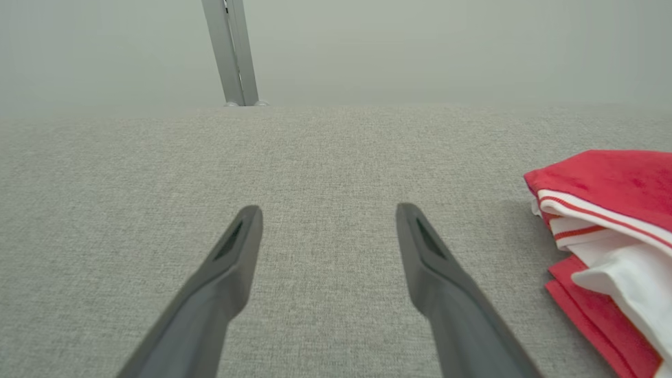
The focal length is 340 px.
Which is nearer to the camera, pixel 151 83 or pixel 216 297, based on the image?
pixel 216 297

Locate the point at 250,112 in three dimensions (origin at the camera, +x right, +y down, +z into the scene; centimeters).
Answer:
(-9.8, -8.8, 38.1)

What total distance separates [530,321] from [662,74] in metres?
0.76

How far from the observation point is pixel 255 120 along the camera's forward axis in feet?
1.18

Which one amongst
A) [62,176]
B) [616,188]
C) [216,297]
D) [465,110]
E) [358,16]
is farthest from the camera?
[358,16]

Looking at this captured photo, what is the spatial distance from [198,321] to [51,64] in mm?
885

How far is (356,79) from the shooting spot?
669 millimetres

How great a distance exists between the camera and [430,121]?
1.140 feet

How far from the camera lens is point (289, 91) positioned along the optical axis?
0.69 meters

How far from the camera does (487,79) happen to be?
661 millimetres

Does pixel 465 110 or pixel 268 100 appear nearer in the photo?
pixel 465 110

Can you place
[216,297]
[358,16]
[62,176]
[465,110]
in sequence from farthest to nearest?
[358,16], [465,110], [62,176], [216,297]

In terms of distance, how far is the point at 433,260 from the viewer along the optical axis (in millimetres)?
84

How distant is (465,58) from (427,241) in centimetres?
64.1

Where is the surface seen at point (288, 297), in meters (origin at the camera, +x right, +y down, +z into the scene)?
(-0.026, 0.059, 0.183)

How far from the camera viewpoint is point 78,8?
60.0 cm

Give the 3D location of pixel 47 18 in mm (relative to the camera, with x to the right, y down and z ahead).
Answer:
(-568, -338, 610)

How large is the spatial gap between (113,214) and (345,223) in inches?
6.62

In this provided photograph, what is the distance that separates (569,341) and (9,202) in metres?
0.39

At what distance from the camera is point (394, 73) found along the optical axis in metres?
0.66

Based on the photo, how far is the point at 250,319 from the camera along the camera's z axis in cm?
17.3

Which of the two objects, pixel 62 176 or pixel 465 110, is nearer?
pixel 62 176

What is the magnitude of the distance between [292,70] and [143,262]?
544 millimetres
